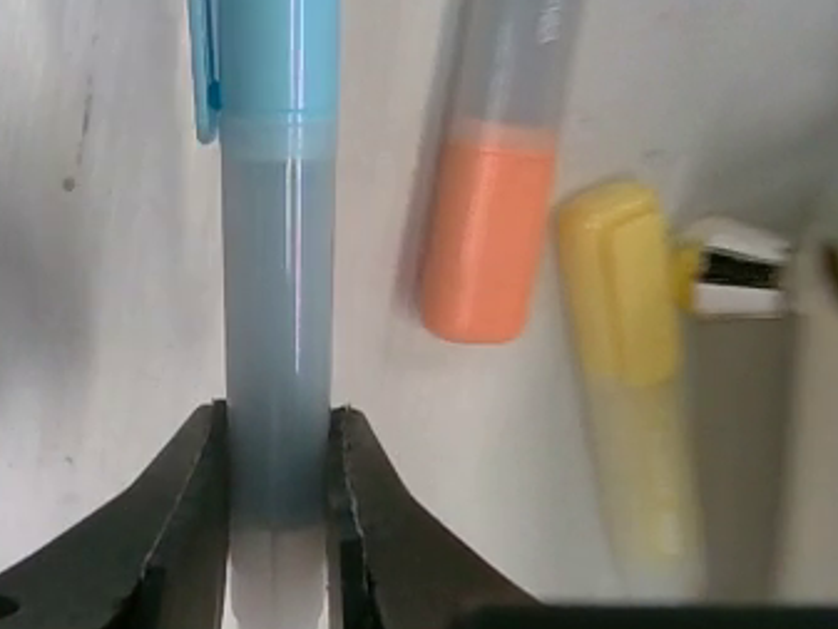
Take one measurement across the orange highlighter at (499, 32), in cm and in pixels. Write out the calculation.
Actual size ~ 2.3 cm
Edges: (461, 26), (571, 44)
Size in pixels = sqrt((571 - 461)**2 + (44 - 26)**2) = 111 px
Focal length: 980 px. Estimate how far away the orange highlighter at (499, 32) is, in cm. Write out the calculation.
Depth = focal length * actual size / size in pixels = 980 * 2.3 / 111 = 20.3 cm
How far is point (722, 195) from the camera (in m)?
0.235
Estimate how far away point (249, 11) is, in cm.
10.8
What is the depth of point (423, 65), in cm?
19.8
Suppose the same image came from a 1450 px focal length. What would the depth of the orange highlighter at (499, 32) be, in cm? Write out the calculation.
Depth = focal length * actual size / size in pixels = 1450 * 2.3 / 111 = 30.0 cm
